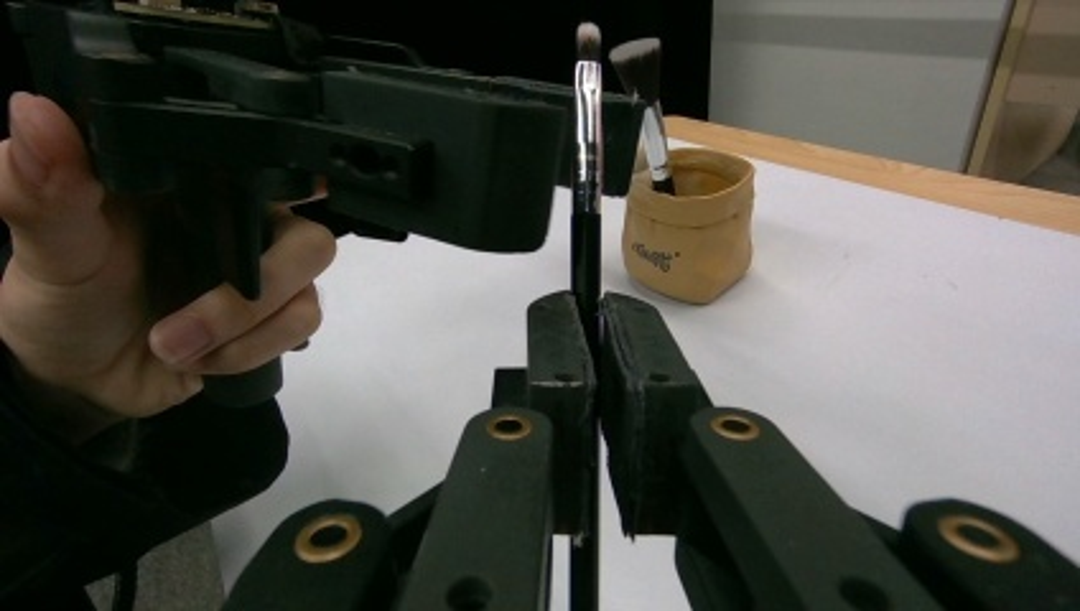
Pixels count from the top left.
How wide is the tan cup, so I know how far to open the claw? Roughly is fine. I'd say 8 centimeters.
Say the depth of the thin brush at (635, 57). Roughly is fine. Roughly 28 centimeters.
